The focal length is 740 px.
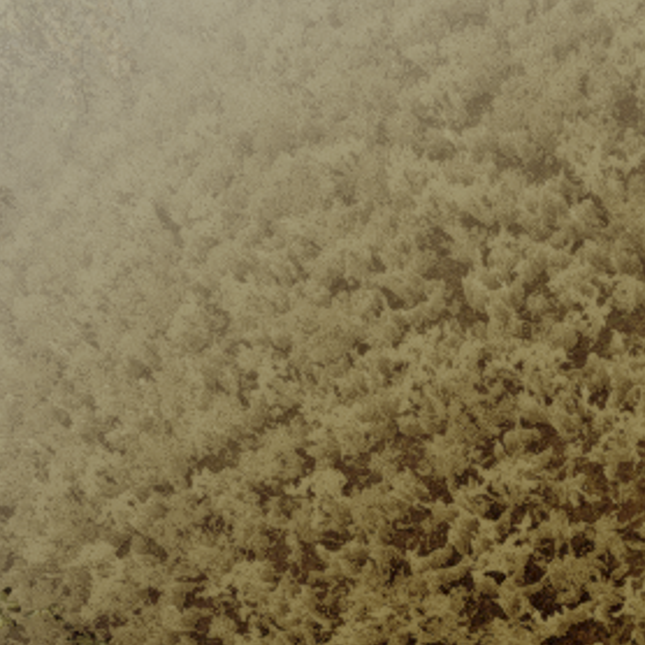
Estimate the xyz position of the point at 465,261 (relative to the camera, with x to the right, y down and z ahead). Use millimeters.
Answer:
(1457, -566, 7855)

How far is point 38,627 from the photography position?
7.19 m

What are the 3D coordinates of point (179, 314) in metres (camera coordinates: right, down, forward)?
(-1.68, -0.04, 8.83)

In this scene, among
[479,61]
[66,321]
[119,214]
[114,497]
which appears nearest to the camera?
[114,497]

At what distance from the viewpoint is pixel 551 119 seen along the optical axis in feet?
26.3

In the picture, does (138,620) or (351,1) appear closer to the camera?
(138,620)

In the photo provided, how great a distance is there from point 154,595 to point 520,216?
17.5ft

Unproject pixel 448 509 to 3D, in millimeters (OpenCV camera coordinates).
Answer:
(1059, 1588, 6064)

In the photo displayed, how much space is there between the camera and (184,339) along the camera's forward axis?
9.01m

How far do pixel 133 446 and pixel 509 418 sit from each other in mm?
4273

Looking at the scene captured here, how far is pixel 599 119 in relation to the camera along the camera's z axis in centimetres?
786

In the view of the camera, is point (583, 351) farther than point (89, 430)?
No

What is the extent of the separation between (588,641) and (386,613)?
1.52m

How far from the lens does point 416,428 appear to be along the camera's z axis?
6947mm

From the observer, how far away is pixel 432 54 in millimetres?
10195

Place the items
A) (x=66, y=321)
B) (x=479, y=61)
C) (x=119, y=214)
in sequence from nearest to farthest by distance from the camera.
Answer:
1. (x=479, y=61)
2. (x=66, y=321)
3. (x=119, y=214)

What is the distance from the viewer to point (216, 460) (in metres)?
8.08

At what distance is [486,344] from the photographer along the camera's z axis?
273 inches

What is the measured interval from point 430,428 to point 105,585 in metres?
3.54

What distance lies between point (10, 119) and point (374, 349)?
35.5 feet

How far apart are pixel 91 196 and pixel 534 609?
9780 mm

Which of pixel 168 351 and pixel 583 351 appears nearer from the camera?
pixel 583 351

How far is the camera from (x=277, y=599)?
6378 millimetres
